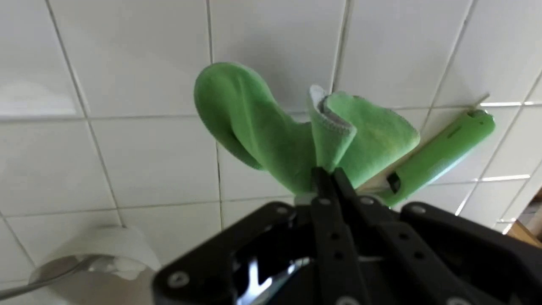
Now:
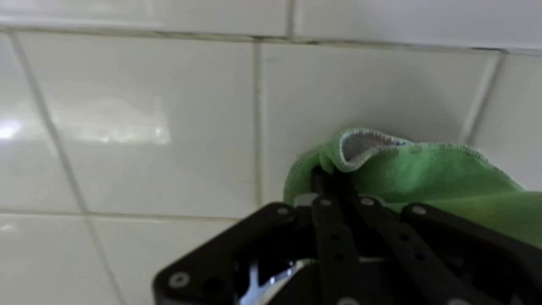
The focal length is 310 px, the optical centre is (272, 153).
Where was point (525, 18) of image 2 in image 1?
out of view
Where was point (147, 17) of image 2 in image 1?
out of view
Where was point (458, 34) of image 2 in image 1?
out of view
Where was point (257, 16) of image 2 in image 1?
out of view
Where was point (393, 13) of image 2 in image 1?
out of view
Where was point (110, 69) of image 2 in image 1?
out of view
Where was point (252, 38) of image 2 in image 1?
out of view
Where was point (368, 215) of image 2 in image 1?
on the gripper
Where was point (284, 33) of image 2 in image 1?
out of view
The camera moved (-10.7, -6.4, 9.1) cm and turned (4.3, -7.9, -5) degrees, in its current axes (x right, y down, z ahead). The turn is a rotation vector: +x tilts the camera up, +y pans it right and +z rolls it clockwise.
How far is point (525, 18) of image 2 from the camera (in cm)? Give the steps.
In image 1: out of view, so can't triangulate
Depth by eye ≈ 13.4 cm
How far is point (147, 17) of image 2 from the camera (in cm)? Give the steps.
In image 1: out of view, so can't triangulate
Depth by eye ≈ 13.6 cm
